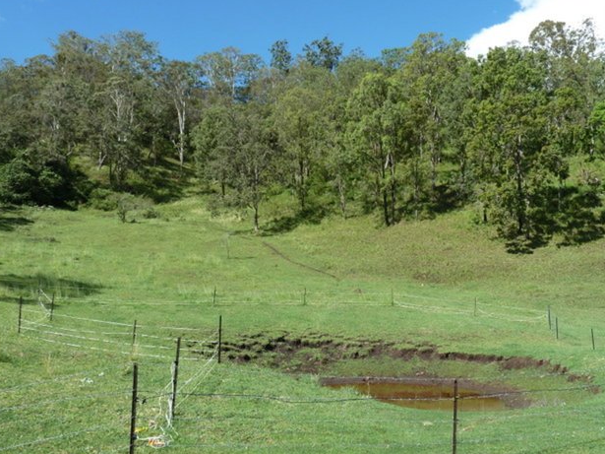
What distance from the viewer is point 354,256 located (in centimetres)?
5747

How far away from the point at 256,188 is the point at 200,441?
59286 millimetres

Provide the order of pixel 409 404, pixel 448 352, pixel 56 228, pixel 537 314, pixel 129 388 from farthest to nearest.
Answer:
pixel 56 228
pixel 537 314
pixel 448 352
pixel 409 404
pixel 129 388

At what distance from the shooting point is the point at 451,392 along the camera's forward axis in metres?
22.8

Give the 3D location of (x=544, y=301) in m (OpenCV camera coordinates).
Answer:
(17.80, 5.50, 39.66)

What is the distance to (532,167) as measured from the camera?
183 feet

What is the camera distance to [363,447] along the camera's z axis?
43.7 ft

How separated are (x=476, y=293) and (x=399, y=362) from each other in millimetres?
18545

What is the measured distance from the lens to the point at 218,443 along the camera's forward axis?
13.3m

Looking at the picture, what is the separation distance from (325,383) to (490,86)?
47.5 m

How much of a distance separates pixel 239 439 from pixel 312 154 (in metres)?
64.2

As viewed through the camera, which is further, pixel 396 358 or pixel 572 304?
pixel 572 304

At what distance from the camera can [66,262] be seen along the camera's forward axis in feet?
151

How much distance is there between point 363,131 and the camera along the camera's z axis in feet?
217

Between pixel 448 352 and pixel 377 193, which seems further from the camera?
pixel 377 193

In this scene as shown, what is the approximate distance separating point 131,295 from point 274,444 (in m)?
26.4

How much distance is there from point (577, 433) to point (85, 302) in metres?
28.6

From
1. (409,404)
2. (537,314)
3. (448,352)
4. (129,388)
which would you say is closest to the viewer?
(129,388)

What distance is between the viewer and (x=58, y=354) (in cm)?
2101

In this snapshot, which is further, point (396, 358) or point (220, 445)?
point (396, 358)

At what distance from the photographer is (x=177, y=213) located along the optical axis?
3141 inches

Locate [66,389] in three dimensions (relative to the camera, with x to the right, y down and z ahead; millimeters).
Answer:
(-6897, 4762, 16627)

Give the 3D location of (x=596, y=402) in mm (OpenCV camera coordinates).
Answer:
(9529, 5674, 17302)
